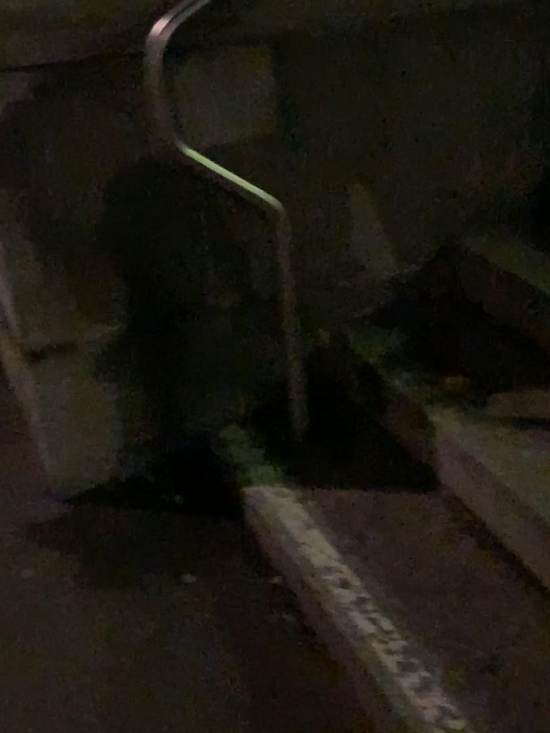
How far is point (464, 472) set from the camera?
1.95 m

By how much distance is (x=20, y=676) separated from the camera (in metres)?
1.91

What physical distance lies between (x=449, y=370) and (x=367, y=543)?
45 cm

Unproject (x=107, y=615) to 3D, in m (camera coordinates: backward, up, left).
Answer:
(-2.02, -0.45, 0.30)

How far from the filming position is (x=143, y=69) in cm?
201

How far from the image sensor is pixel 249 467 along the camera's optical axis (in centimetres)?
226

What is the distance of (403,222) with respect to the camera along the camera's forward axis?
95.0 inches

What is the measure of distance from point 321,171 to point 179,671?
104cm

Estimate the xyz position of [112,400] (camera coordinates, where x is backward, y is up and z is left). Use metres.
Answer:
(-2.31, -0.07, 0.34)

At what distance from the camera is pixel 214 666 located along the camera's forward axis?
1.89 m

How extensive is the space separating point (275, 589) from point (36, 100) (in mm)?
1004

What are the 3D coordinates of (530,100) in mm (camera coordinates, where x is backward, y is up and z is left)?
(-2421, 610, -584)

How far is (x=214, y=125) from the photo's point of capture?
214cm

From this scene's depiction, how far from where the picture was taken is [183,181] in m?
2.15

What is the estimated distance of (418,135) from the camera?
232 cm
